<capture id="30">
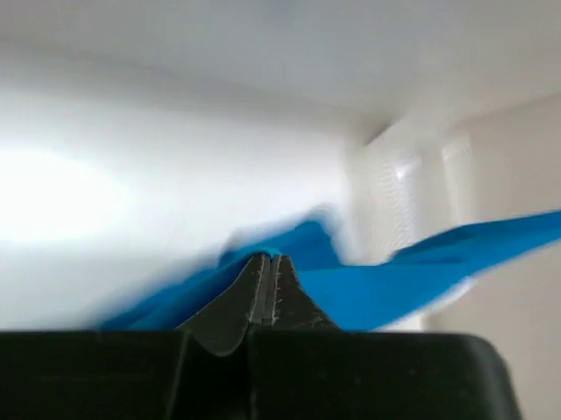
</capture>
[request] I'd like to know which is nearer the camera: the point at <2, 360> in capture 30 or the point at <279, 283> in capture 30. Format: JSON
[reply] {"value": "point at <2, 360> in capture 30"}
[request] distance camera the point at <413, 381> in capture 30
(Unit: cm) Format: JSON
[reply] {"value_cm": 3.1}
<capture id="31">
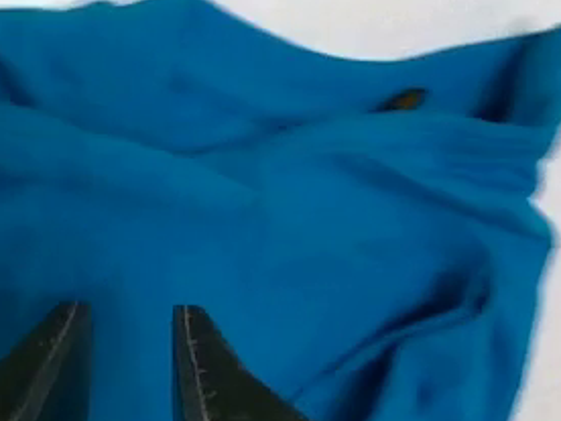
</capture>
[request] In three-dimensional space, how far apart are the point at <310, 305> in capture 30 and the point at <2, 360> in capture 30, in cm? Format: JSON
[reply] {"value_cm": 6.9}
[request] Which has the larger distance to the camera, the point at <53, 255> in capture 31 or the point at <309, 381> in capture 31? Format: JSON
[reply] {"value": "point at <309, 381> in capture 31"}
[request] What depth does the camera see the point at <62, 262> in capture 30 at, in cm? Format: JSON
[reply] {"value_cm": 38.2}
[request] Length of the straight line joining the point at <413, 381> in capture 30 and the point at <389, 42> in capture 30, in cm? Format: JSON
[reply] {"value_cm": 50.3}
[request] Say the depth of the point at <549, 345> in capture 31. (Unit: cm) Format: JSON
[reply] {"value_cm": 30.2}
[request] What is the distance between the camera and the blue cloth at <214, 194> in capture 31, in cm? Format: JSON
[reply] {"value_cm": 20.1}
